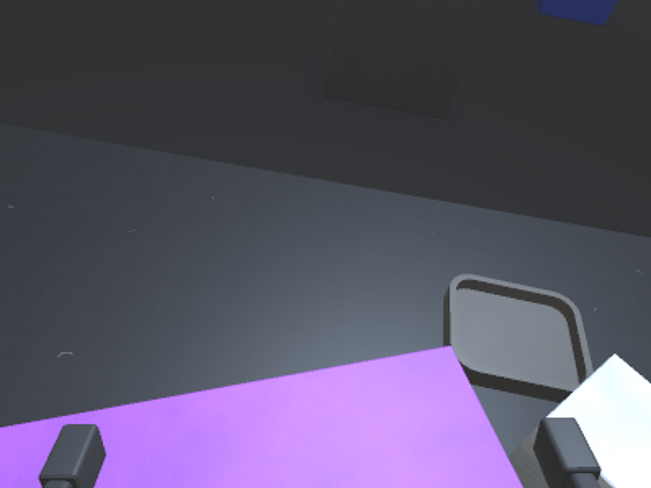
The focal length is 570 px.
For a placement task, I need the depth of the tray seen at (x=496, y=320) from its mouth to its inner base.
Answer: 0.8 cm
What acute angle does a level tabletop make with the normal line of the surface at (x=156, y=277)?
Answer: 90 degrees
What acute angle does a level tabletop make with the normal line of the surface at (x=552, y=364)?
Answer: 90 degrees
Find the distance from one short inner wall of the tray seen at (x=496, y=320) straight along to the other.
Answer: 6.3 cm
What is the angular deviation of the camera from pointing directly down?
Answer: 44 degrees
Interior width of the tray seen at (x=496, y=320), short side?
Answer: 5.4 cm
